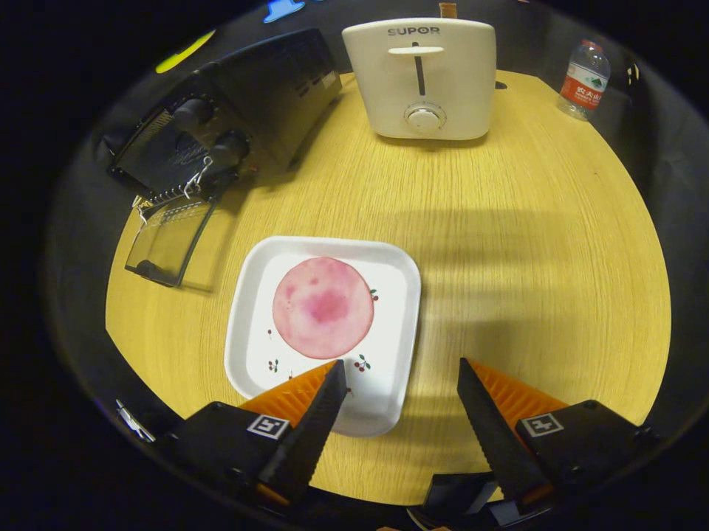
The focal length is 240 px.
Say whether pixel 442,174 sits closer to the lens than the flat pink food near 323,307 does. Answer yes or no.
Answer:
No.
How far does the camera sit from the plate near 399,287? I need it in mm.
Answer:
From the lens, the plate near 399,287 is about 159 millimeters away.
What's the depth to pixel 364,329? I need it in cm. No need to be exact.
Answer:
The camera sees pixel 364,329 at a depth of 15 centimeters.
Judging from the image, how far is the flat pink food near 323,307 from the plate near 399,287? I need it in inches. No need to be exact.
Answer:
From the flat pink food near 323,307 to the plate near 399,287 it is 2 inches.
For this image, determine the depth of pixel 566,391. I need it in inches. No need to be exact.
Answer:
Relative to the camera, pixel 566,391 sits at a depth of 3 inches.
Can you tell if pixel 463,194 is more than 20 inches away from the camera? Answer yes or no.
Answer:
No.
